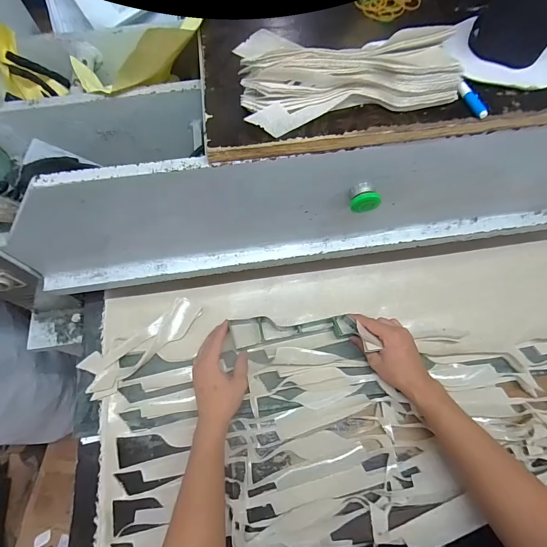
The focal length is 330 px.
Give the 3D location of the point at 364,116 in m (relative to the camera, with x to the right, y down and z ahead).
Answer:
(0.096, -0.166, 0.350)

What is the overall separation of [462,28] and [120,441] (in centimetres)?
74.3

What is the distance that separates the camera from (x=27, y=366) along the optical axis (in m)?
0.899

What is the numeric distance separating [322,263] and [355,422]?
25.9 cm

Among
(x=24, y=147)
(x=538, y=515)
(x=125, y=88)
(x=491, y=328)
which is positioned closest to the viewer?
(x=538, y=515)

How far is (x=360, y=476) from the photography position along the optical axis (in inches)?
19.18

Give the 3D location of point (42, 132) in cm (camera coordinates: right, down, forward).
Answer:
(-32.7, -19.9, 46.9)

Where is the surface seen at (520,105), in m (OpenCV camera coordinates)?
(0.259, -0.176, 0.348)

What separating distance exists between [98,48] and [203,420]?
575 mm

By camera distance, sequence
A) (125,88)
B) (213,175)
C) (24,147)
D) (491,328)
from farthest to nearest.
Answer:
(213,175) → (491,328) → (24,147) → (125,88)

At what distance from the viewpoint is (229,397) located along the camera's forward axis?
482 mm

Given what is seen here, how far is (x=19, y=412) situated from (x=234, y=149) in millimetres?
1070

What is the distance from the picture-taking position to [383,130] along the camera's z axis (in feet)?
1.114

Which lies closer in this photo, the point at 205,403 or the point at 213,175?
the point at 205,403

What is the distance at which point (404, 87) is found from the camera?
0.333 metres

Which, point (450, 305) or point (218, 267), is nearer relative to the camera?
point (218, 267)

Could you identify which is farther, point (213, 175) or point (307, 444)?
point (213, 175)

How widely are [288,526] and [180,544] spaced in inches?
6.08

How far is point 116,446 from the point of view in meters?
0.523

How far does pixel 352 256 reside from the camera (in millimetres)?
547

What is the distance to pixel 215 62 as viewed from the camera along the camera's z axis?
397 mm

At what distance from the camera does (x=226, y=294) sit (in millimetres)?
600

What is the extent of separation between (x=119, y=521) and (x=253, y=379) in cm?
28.5
